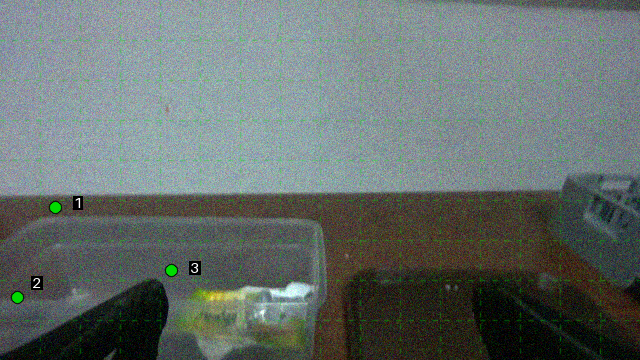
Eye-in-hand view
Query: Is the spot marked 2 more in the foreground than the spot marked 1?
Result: yes
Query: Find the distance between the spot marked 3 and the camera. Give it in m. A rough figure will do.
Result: 0.39m
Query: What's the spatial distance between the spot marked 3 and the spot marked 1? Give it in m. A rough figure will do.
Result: 0.35m
